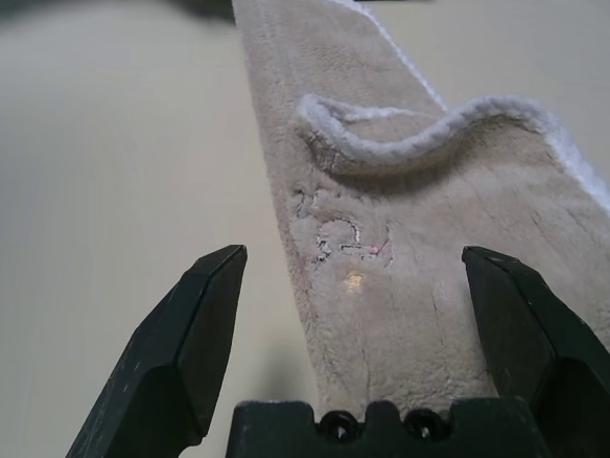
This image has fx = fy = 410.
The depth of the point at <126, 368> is 2.9 in.
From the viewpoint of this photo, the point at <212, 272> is 4.0 in away.
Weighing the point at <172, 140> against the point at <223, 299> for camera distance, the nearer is the point at <223, 299>.
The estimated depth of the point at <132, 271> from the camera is 7.2 in.
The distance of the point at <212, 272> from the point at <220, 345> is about 0.7 in.
